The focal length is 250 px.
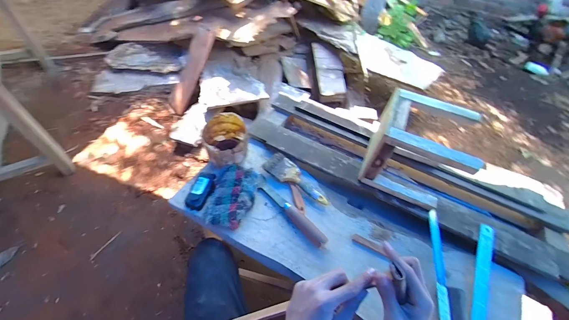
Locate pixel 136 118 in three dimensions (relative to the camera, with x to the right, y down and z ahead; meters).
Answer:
(-0.999, -0.278, 1.720)

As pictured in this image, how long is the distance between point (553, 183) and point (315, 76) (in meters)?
1.633

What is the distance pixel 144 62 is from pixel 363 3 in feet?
6.008

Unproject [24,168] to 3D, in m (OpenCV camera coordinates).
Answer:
(-1.375, 0.043, 1.350)

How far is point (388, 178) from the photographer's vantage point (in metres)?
0.689

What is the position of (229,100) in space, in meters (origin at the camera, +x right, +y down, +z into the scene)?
(-0.344, -0.373, 1.598)

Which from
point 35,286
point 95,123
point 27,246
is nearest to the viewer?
point 35,286

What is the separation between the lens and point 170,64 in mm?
1826

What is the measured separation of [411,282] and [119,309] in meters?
1.209

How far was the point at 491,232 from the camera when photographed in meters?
0.625

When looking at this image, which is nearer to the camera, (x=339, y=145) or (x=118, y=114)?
(x=339, y=145)

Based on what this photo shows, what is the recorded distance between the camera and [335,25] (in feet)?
6.646

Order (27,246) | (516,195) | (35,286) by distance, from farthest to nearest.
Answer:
(27,246)
(35,286)
(516,195)

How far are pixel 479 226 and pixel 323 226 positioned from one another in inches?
15.06

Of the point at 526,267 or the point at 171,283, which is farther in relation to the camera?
the point at 171,283

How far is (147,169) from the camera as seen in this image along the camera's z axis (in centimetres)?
147.8

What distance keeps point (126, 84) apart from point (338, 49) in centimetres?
159.0

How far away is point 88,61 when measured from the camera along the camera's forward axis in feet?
6.617

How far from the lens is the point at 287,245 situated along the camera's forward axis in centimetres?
62.9

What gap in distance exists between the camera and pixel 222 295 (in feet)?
1.839

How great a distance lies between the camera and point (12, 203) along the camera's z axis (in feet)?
4.286

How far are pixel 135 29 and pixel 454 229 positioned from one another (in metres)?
2.461

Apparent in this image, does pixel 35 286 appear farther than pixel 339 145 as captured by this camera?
Yes
